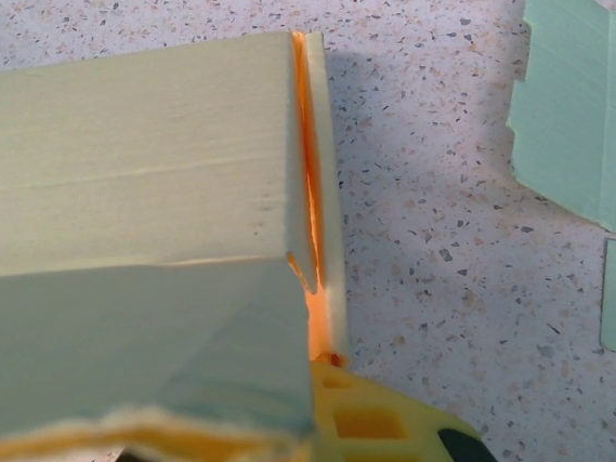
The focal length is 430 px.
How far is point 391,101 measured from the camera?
168 mm

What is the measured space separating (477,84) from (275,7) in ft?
0.327

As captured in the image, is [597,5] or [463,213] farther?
[597,5]

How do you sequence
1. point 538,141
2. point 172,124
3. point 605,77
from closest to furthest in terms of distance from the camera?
point 172,124 < point 538,141 < point 605,77

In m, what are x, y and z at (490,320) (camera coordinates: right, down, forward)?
(0.057, 0.028, 0.132)

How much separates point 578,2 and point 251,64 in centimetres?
13.4

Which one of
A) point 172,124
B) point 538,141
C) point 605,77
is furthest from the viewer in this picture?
point 605,77

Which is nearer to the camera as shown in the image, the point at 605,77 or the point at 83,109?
the point at 83,109

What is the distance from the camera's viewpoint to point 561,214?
5.61 inches

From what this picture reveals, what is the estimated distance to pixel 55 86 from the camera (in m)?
0.127

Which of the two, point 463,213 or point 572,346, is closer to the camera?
point 572,346

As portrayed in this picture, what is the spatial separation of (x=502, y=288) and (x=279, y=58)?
0.324 ft

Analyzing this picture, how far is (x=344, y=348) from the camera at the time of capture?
0.113 metres

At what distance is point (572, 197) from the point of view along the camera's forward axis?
138 millimetres

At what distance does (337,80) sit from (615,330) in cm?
13.1

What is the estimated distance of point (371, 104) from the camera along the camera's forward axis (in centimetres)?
16.9

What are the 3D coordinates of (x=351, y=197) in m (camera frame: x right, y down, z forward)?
(0.016, -0.012, 0.154)

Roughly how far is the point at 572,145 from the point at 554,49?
0.119 feet

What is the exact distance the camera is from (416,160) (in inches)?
6.18

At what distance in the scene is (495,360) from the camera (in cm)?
12.8

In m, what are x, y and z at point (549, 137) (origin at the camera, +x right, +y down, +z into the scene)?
(0.078, -0.030, 0.137)

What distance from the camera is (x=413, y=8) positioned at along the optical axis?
18.6 cm

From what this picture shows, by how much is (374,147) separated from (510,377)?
90 mm
